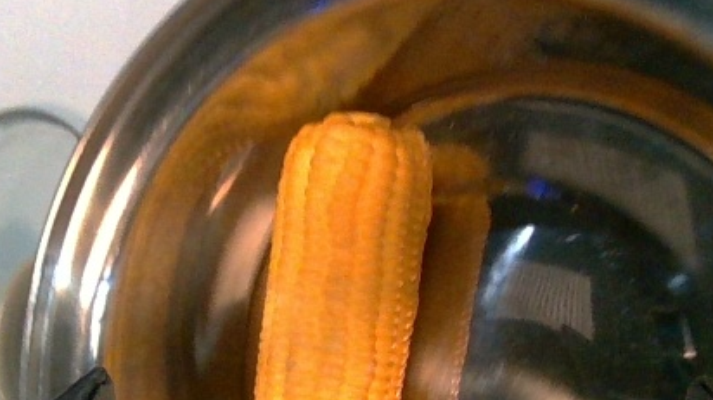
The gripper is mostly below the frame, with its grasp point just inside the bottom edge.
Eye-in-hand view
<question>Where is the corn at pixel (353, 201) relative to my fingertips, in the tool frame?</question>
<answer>0.5 cm to the left, then 2.2 cm down, then 10.8 cm forward</answer>
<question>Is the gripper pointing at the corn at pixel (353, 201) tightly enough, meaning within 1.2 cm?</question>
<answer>Nope</answer>
